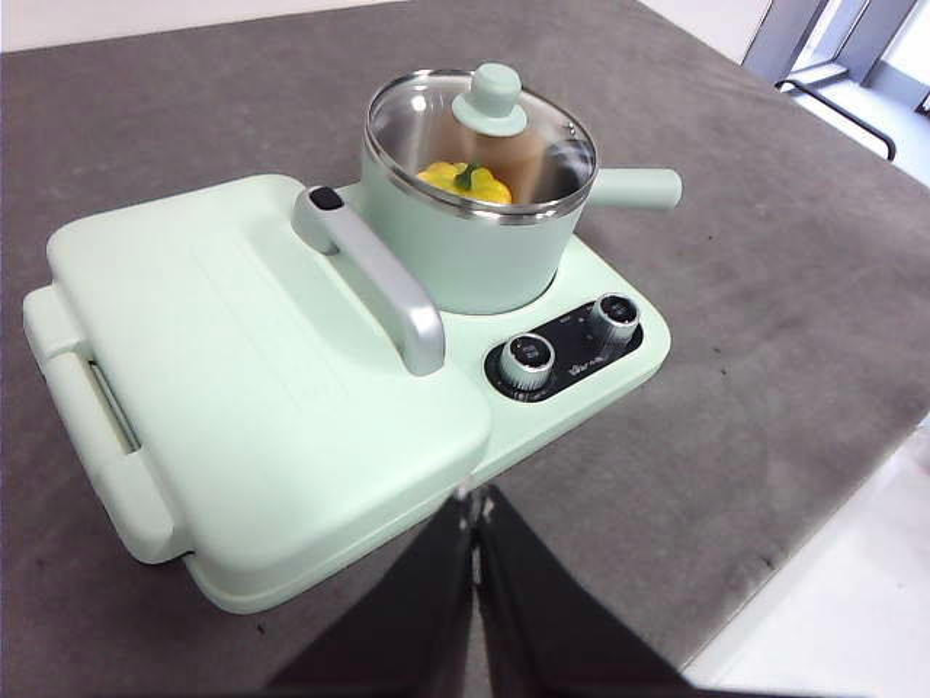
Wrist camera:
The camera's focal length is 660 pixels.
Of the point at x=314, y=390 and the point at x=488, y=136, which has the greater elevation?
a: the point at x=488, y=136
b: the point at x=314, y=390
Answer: a
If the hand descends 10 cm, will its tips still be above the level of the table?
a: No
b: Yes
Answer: b
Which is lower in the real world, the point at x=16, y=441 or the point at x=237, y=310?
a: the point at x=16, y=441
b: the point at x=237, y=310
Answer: a
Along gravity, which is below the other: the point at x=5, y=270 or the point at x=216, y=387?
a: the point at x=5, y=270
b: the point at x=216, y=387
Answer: a
